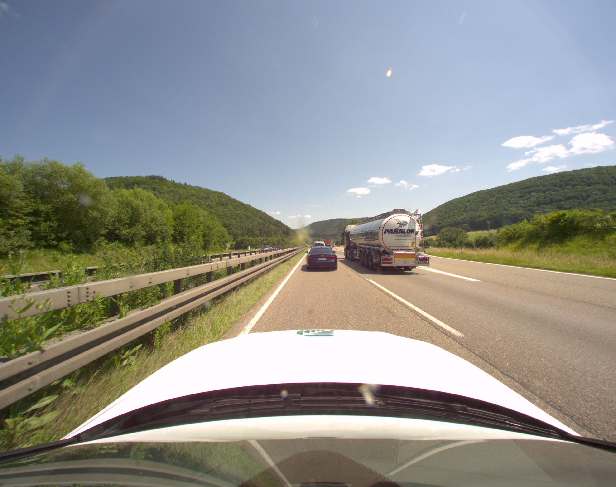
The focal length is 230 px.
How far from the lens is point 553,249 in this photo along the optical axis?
25.3 m

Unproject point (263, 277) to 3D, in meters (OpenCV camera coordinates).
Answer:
(-1.95, 1.39, 9.25)

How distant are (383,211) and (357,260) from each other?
24.1ft

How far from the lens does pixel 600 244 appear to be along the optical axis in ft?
72.5

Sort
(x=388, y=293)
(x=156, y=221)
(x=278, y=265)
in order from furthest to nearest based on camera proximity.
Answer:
(x=156, y=221) > (x=278, y=265) > (x=388, y=293)

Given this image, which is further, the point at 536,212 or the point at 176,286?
the point at 536,212

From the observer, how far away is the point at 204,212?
6008cm

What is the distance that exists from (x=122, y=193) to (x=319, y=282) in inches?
1517

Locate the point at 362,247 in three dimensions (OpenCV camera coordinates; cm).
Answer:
(379, 38, 1745)

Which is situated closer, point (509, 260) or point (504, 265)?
point (504, 265)

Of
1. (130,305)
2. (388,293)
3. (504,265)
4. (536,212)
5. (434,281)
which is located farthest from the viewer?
(536,212)

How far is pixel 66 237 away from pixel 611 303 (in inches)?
1591

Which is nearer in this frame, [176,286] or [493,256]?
[176,286]

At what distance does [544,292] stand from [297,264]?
12914 mm

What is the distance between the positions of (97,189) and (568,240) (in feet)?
172

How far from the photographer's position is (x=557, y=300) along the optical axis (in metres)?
5.95

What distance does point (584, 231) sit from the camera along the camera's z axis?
25.0 meters

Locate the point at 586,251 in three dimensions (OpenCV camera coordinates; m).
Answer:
(26.75, 0.88, 22.47)

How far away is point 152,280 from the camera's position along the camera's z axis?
3405 millimetres

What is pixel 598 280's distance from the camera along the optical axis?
29.9 feet

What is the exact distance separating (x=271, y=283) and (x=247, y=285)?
127cm

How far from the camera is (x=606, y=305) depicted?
5.42 metres

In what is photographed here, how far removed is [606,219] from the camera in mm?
23040
